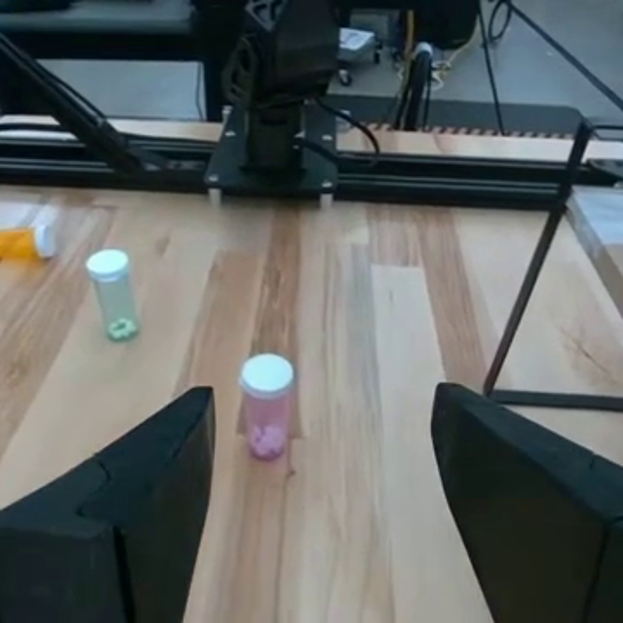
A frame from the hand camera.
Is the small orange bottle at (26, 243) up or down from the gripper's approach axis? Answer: down
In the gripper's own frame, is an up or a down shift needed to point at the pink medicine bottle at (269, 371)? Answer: down
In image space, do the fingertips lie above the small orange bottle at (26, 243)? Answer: No
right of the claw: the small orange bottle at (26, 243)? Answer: No
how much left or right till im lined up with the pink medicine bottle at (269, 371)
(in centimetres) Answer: 1.3 left
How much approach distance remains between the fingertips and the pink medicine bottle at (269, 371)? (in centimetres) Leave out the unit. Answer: 16.4
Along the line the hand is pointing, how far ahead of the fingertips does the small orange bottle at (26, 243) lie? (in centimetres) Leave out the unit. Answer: 35.4
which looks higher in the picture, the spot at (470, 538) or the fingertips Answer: The fingertips
